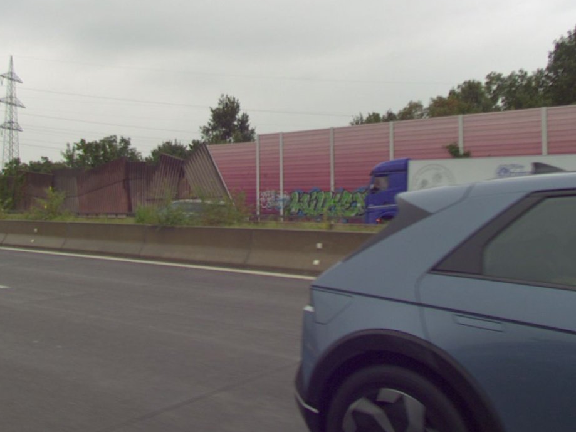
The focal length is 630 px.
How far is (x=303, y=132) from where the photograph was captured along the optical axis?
3855 centimetres

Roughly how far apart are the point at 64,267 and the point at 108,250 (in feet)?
8.22

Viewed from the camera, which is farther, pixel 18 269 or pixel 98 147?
pixel 98 147

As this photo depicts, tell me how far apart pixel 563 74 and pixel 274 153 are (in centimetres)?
3891

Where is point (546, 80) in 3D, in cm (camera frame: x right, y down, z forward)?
(2770, -1418, 6881)

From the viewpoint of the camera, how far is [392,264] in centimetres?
387

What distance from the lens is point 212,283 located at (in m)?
10.9

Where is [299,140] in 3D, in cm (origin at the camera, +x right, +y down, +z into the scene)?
(71, -458, 3879)

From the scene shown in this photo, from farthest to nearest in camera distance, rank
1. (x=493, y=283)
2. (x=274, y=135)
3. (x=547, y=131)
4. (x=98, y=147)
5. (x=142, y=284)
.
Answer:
(x=98, y=147)
(x=274, y=135)
(x=547, y=131)
(x=142, y=284)
(x=493, y=283)

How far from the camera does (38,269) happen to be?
42.5ft

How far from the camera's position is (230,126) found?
172ft

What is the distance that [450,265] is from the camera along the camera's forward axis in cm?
259

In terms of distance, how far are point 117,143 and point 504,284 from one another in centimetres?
6800

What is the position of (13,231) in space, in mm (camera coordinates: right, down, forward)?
(-8757, 486, 19440)

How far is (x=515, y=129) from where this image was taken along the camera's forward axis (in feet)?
100

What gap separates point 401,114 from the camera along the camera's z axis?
127 ft

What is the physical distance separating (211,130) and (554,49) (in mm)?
37844

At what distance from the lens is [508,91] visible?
66.5 meters

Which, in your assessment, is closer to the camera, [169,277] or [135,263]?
[169,277]

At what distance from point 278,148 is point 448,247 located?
1477 inches

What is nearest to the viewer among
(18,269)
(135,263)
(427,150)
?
(18,269)

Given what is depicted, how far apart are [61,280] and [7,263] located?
4.04m

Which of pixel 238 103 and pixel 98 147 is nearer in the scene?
pixel 238 103
